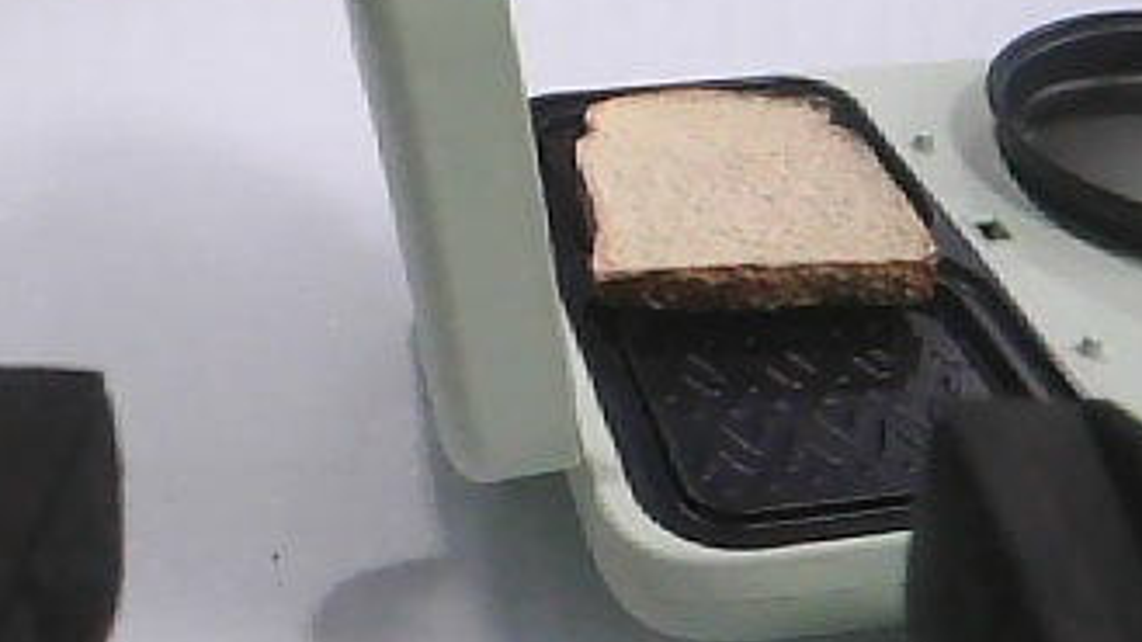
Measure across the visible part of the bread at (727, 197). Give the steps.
Physical span ≈ 10.2 cm
Opposite edges: (588, 197), (907, 197)
Span in the image = 907 - 588 = 319 px
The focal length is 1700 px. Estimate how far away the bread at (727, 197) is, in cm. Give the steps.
Distance = focal length * physical span / span in the image = 1700 * 10.2 / 319 = 54.4 cm
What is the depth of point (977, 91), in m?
0.646
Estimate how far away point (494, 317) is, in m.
0.372
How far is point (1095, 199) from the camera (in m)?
0.546
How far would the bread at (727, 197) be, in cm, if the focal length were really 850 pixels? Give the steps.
Distance = focal length * physical span / span in the image = 850 * 10.2 / 319 = 27.2 cm
